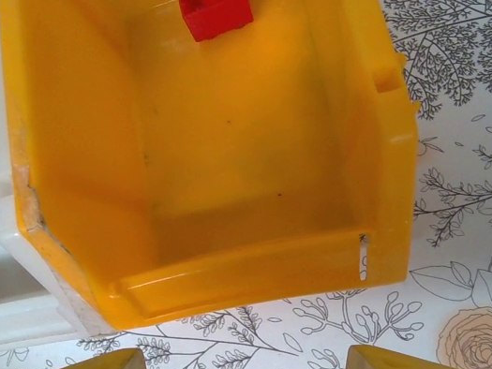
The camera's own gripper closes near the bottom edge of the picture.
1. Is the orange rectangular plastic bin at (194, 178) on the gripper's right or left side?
Pretty sure it's left.
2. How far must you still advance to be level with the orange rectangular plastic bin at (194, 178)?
Estimated 0.108 m.
